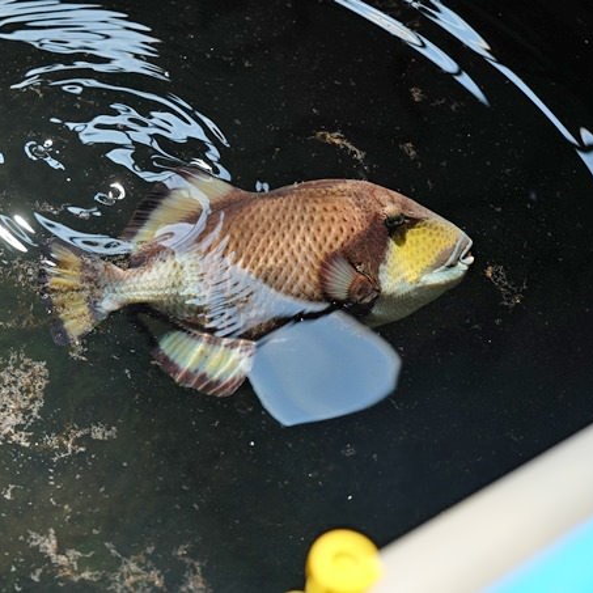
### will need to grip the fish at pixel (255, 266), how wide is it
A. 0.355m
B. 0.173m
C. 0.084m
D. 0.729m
B. 0.173m

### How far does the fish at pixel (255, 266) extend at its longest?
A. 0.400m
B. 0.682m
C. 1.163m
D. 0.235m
A. 0.400m

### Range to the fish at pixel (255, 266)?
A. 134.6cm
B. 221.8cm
A. 134.6cm

